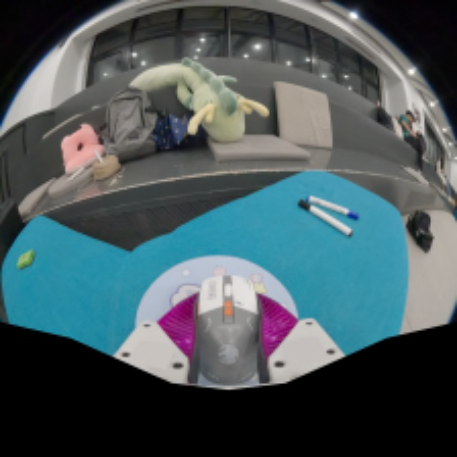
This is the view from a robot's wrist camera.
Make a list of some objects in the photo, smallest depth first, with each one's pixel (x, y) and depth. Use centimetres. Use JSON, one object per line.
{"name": "whiteboard marker", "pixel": [302, 205], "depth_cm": 38.4}
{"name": "green dragon plush toy", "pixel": [221, 111], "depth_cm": 67.4}
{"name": "gray backpack", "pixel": [131, 119], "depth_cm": 71.1}
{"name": "gray seat cushion", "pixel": [249, 147], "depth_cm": 74.8}
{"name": "dark blue bag", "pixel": [170, 131], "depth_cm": 80.7}
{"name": "gray seat cushion", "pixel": [305, 119], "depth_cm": 97.3}

